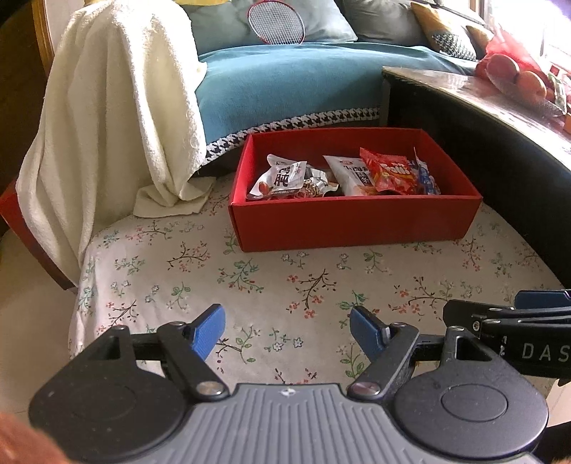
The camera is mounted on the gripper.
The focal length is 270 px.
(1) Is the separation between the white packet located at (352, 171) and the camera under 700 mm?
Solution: yes
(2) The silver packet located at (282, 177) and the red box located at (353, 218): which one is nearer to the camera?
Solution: the red box
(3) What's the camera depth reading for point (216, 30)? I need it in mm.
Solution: 622 mm
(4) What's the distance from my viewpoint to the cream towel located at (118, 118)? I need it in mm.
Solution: 270 mm
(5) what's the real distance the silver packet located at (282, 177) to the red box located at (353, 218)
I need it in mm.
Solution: 108 mm
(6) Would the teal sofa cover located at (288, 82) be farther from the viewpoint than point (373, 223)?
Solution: yes
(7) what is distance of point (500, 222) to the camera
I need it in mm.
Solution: 308 mm
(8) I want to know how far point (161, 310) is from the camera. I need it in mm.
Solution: 255 mm
